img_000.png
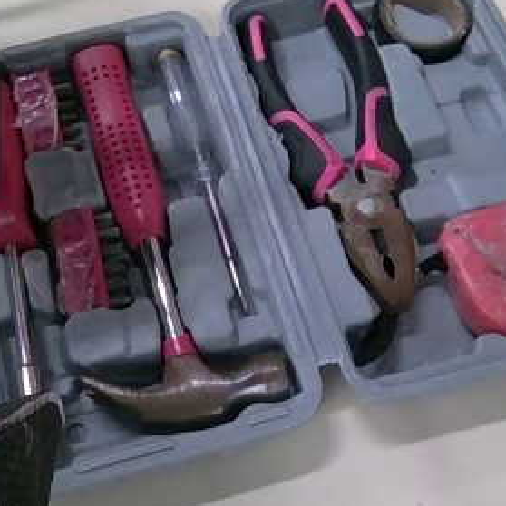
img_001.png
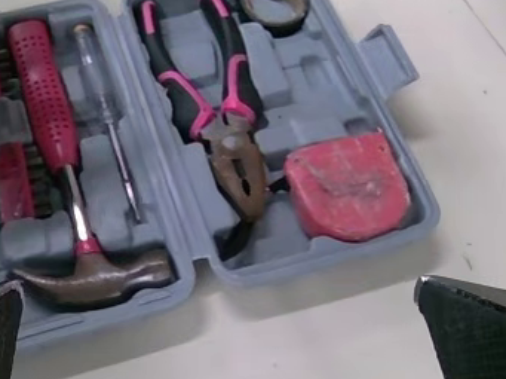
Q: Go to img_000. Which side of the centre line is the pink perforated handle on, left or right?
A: Left.
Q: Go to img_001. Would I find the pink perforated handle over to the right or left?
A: Left.
